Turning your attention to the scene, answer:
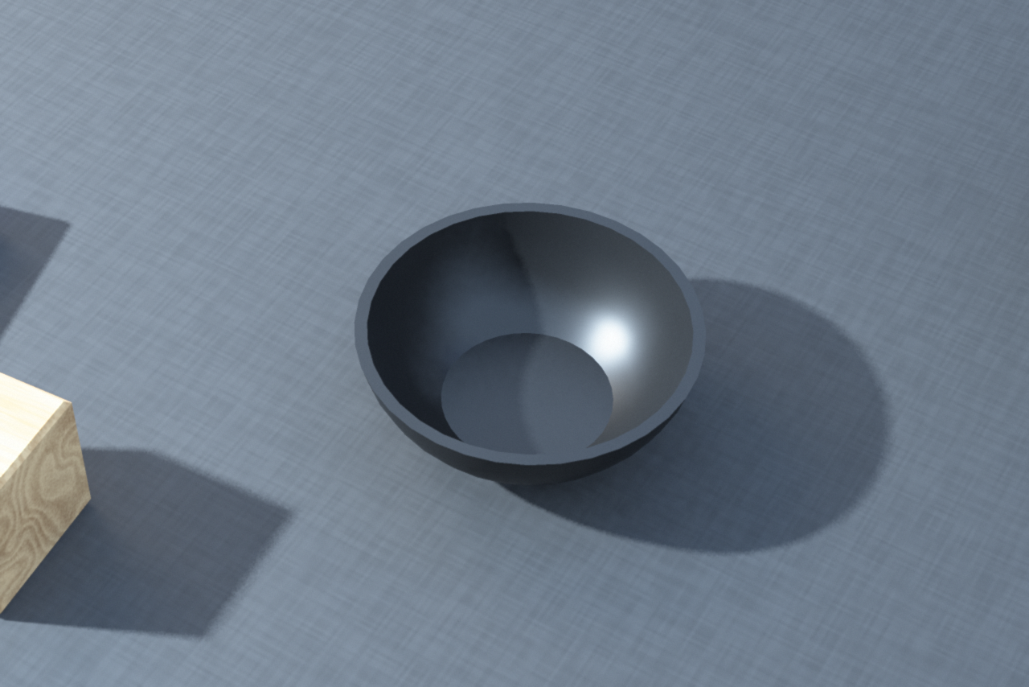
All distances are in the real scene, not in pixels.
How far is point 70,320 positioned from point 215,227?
4.8 cm

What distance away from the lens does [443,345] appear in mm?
544

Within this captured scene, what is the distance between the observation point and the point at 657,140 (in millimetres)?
605

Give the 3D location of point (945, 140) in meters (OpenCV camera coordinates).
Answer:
(0.120, -0.056, 0.607)

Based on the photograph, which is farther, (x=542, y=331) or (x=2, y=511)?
(x=542, y=331)

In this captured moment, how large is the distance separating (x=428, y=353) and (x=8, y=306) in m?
0.11

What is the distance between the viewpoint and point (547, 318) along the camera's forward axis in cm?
55.1

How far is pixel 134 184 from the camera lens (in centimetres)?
58.8

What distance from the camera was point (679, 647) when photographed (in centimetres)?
49.4

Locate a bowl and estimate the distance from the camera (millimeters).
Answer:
(529, 341), 549 millimeters

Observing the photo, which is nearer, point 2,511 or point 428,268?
point 2,511

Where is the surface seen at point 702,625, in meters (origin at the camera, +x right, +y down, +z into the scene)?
(0.043, 0.064, 0.498)

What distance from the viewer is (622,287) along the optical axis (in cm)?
54.4

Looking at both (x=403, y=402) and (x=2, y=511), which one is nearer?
(x=2, y=511)

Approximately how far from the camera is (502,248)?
548 millimetres

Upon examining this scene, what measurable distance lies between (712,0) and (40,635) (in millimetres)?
280

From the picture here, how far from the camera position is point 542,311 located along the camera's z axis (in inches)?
21.72

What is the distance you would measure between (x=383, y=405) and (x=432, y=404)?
3.1 cm
